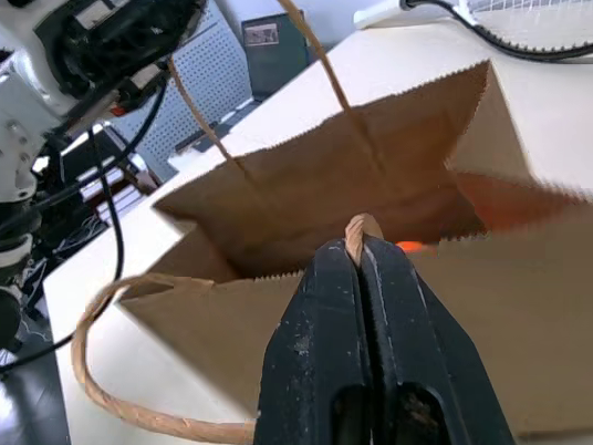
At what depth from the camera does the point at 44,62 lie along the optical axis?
22.3cm

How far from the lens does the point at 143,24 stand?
0.685 feet

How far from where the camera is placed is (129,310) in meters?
0.214

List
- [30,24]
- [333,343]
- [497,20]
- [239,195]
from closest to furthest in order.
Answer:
1. [333,343]
2. [30,24]
3. [239,195]
4. [497,20]

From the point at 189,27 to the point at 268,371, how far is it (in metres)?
0.198

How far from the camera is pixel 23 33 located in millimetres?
212

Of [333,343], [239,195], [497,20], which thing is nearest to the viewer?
[333,343]

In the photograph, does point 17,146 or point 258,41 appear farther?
point 258,41

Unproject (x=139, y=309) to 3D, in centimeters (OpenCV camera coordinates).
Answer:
(-7.5, 4.1, 21.3)

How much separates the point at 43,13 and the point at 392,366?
240mm

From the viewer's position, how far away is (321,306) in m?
0.068

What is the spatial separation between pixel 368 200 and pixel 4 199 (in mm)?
227

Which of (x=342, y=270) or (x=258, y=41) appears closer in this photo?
(x=342, y=270)

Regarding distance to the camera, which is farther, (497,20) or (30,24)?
(497,20)

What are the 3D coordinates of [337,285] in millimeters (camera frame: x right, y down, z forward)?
(7, 10, 73)

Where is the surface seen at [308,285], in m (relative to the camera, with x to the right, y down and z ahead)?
(0.002, 0.011, 0.075)

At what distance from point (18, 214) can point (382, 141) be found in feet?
0.776

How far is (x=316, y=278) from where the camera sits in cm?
7.6

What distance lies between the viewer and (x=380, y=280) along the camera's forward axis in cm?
7.5

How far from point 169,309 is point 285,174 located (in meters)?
0.113

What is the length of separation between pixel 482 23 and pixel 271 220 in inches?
17.10

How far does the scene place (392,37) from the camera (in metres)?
0.691

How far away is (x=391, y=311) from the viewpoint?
6.8cm
